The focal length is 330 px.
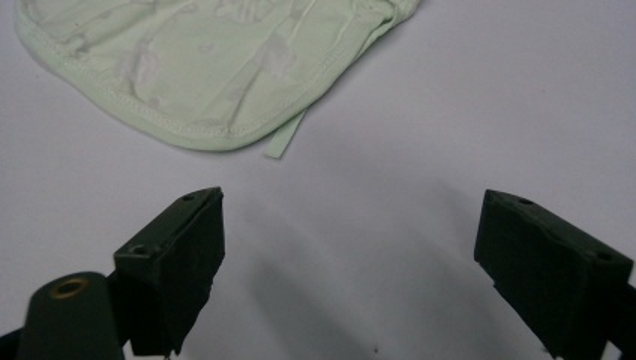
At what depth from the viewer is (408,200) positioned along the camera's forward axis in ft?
0.404

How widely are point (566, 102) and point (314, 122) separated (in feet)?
0.367

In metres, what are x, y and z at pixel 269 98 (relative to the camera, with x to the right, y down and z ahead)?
(-0.022, -0.037, 0.146)

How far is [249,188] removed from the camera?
5.04 inches

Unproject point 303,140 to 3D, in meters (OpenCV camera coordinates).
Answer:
(-0.006, -0.017, 0.138)

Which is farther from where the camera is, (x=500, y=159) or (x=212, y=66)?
(x=212, y=66)

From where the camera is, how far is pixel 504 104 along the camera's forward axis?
0.144 meters

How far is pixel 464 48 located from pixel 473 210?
88mm

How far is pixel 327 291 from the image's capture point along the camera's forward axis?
0.108 m

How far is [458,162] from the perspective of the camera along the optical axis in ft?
0.427

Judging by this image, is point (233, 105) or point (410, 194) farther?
point (233, 105)

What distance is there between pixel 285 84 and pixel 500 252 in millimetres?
110

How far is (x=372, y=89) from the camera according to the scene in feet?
0.493

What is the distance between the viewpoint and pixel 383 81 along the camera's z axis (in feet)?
0.500

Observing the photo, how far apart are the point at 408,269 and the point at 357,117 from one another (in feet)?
0.220

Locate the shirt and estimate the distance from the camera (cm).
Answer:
(203,83), 15.3 cm

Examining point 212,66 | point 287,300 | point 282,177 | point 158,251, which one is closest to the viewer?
point 158,251

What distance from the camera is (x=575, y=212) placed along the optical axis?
0.119 meters
